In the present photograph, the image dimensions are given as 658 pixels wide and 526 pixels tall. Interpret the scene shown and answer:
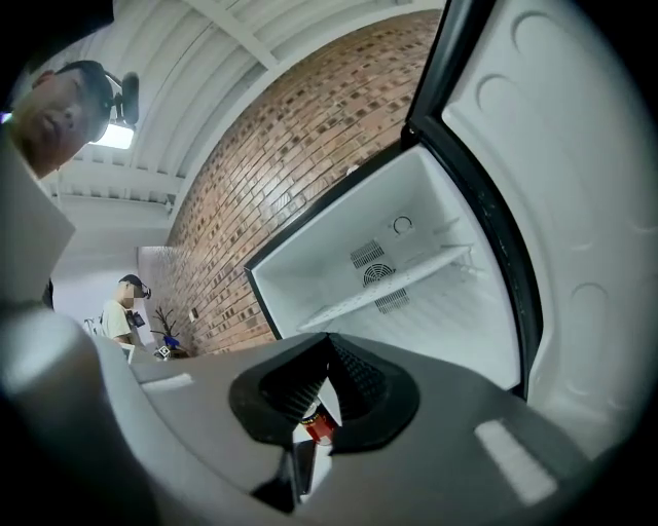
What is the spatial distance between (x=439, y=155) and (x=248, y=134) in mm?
1128

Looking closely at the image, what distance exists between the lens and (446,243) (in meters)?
0.272

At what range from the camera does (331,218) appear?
251mm

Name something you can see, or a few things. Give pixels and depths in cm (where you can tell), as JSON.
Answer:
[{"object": "fan grille", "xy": [376, 273], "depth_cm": 40.1}, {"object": "open door", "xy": [576, 195]}]

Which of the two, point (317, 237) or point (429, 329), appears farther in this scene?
point (429, 329)

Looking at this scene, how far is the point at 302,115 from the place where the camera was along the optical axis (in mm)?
616

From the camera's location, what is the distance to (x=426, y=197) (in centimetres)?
24.6

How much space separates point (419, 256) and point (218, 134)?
1630 millimetres

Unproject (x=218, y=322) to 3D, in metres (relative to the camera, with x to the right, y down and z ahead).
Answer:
(-0.839, 0.481, 0.987)

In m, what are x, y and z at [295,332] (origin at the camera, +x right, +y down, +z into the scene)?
(-0.072, 0.160, 0.314)

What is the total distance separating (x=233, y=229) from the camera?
2.733ft

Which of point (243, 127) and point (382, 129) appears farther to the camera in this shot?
point (243, 127)

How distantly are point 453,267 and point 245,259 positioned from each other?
914mm

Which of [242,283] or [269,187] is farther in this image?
[242,283]

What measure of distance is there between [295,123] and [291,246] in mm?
760

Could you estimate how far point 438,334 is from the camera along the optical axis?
344 millimetres

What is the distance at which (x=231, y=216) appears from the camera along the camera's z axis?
2.745 feet

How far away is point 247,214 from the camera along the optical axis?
2.565ft
